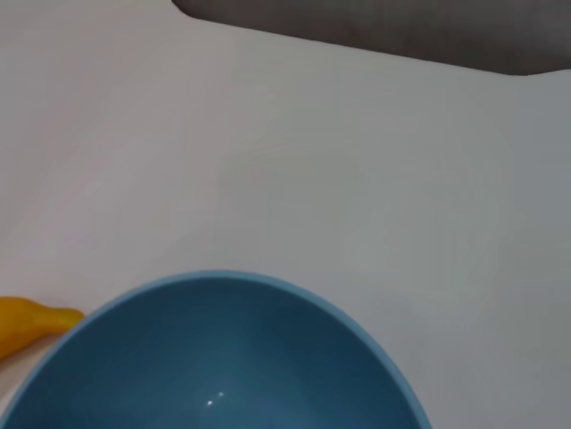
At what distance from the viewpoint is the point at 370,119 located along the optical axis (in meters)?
0.422

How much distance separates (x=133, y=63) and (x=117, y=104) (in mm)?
57

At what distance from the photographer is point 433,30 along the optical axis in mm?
466

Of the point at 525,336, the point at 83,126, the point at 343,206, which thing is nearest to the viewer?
the point at 525,336

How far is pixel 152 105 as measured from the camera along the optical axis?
461 mm

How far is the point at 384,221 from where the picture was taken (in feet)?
1.176

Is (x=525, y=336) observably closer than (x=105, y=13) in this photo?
Yes

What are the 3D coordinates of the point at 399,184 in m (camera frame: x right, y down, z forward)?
(0.075, -0.022, 0.378)

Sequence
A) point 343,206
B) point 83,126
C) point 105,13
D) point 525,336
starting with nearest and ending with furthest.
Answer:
point 525,336, point 343,206, point 83,126, point 105,13

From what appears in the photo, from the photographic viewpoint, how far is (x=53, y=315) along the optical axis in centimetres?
32.2

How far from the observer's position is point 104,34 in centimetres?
53.8

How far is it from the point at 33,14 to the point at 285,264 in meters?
0.429

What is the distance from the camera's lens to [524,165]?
0.376 meters

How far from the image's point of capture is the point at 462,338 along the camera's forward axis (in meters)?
0.302

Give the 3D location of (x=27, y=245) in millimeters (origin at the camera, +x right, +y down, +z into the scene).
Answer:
(-184, 21, 379)

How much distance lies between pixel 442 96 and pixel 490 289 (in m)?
0.176

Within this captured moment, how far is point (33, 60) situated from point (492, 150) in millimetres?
426

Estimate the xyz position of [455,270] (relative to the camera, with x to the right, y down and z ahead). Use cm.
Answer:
(10.0, 3.3, 33.0)

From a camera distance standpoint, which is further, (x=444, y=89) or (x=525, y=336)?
(x=444, y=89)

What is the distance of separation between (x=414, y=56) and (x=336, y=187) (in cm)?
18.7

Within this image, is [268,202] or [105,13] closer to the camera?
[268,202]

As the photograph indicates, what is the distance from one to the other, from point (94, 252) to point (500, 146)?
0.963 feet

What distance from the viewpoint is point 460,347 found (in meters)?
0.300
